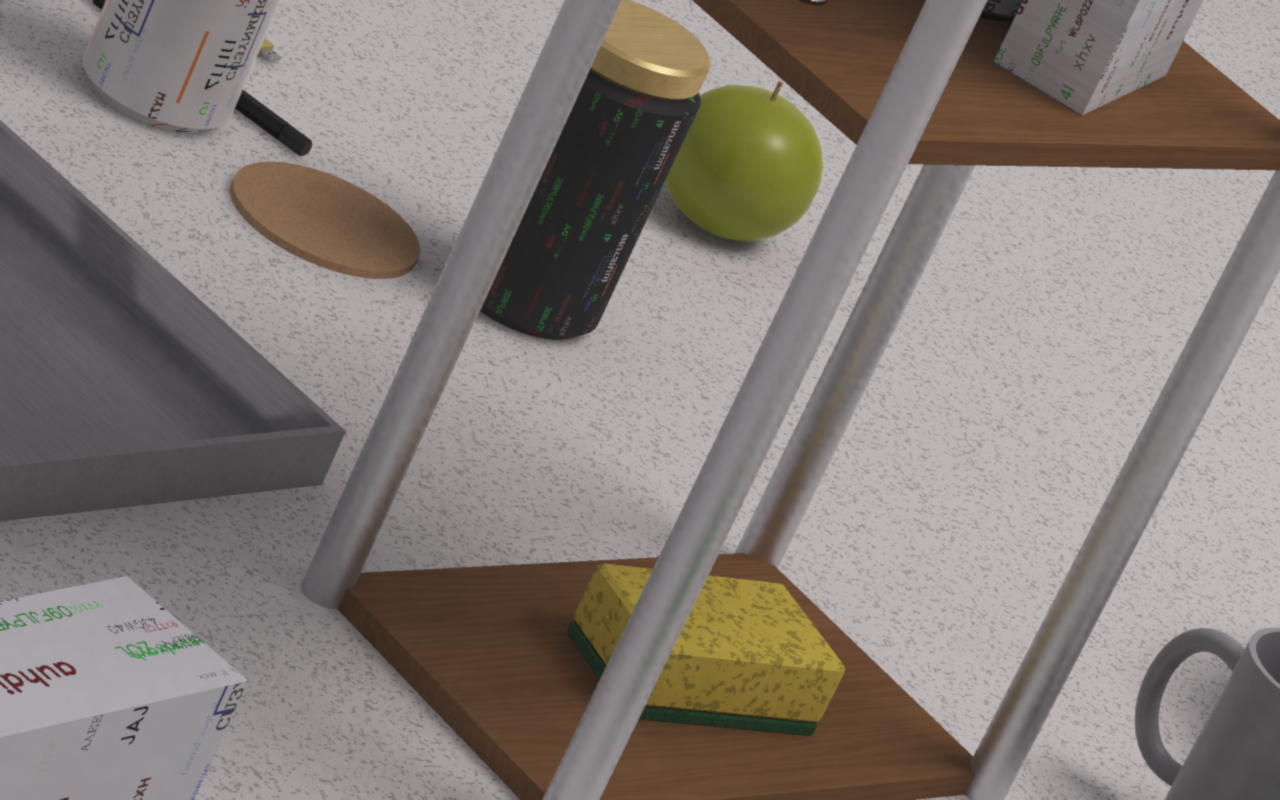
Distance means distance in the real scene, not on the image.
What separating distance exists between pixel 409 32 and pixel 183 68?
9.77 inches

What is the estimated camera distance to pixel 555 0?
9.615 feet

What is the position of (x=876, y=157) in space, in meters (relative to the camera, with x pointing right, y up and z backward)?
(0.083, 0.085, -2.077)

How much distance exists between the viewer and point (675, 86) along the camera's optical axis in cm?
253.0

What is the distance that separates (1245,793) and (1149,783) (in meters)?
0.105

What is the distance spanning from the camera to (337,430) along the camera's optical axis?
2365 mm

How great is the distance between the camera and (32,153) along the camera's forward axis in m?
2.471

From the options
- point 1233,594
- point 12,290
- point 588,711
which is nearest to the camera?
point 588,711

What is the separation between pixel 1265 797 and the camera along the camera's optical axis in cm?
234.7

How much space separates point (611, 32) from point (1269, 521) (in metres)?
0.423

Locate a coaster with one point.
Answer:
[325,220]

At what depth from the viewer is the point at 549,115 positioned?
219.8 cm

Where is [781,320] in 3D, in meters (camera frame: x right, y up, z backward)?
(0.051, 0.028, -2.109)

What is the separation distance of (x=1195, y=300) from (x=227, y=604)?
31.92 inches

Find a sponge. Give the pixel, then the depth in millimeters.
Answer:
(720,653), 2293 millimeters

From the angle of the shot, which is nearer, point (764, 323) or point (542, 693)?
point (542, 693)

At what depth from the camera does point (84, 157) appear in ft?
8.375

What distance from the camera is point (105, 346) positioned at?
239.9cm

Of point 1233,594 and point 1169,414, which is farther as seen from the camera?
point 1233,594
